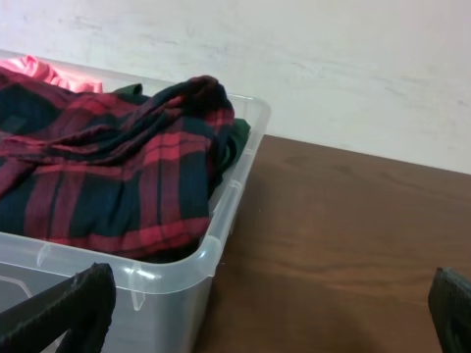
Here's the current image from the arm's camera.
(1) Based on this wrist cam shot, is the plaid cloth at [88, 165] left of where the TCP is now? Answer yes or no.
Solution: Yes.
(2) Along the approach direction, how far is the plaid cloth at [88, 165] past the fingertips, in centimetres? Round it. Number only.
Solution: 14
